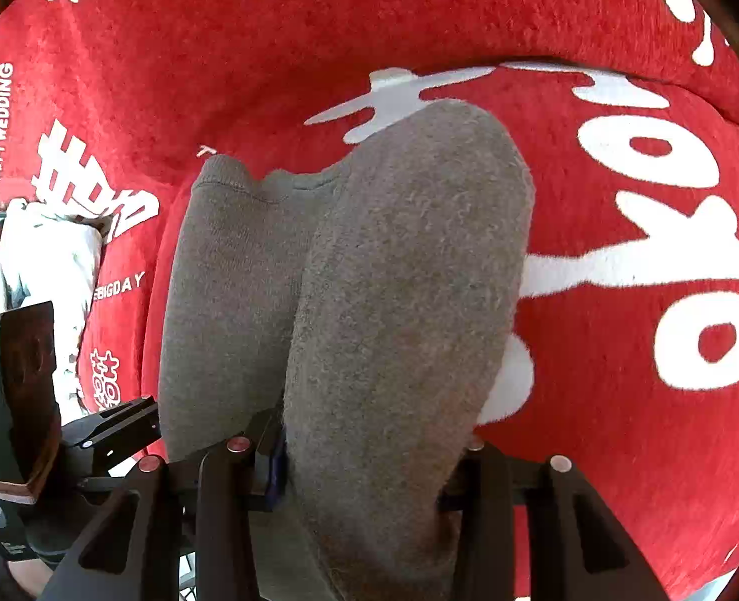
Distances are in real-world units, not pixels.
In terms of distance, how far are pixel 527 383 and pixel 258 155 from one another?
0.311 m

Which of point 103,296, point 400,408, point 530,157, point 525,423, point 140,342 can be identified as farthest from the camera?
point 103,296

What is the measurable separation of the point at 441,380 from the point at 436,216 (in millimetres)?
43

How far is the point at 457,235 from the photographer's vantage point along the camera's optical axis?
0.079m

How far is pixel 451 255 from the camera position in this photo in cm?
7.9

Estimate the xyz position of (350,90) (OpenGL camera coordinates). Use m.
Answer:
(-0.015, 0.195, -0.238)

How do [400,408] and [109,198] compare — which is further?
[109,198]

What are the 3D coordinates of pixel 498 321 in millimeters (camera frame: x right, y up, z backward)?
(35, -6, -79)

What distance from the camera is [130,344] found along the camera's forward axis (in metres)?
0.379

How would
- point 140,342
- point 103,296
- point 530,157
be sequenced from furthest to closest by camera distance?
point 103,296, point 140,342, point 530,157

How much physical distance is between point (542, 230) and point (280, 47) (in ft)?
0.707

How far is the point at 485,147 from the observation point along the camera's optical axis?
0.260 ft

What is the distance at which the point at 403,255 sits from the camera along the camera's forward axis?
0.268ft

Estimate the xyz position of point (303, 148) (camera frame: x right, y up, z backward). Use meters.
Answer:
(-0.059, 0.140, -0.254)

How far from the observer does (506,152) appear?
8.0cm

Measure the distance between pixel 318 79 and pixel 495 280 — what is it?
24.0cm

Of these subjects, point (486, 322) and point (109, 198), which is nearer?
point (486, 322)

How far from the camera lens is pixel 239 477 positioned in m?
0.069

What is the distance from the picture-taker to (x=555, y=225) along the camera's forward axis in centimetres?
15.3

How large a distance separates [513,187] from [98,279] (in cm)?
71.8

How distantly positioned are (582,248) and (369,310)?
0.460 ft

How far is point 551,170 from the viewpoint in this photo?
15.8 cm

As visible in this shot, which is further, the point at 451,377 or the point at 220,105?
the point at 220,105
